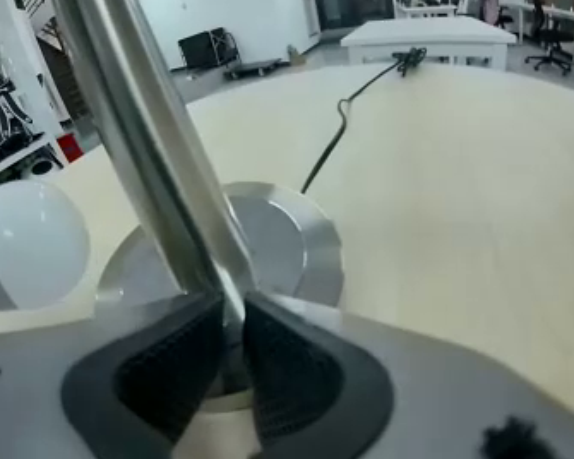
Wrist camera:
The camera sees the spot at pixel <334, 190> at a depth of 0.227 m.
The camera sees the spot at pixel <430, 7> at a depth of 2.119 m.
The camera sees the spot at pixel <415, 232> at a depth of 0.181 m.
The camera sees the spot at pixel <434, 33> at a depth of 0.698 m.
